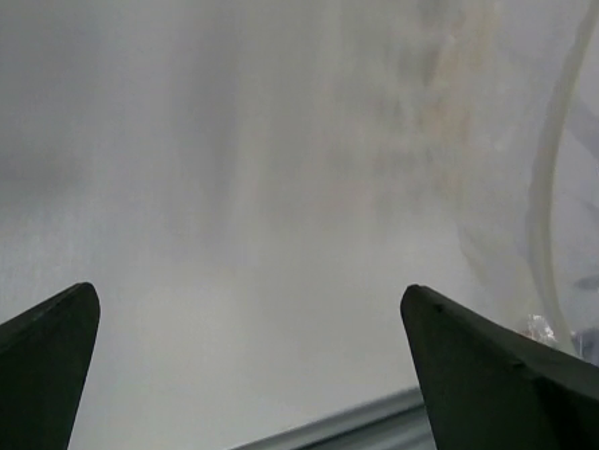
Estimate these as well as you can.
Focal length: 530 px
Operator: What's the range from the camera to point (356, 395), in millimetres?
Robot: Maybe 430 millimetres.
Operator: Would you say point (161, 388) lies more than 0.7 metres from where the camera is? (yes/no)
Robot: No.
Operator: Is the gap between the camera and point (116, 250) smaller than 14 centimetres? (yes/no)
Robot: No.
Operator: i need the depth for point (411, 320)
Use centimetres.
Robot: Estimated at 14.6 centimetres.
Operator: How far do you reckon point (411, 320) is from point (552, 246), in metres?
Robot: It's about 0.529 metres.
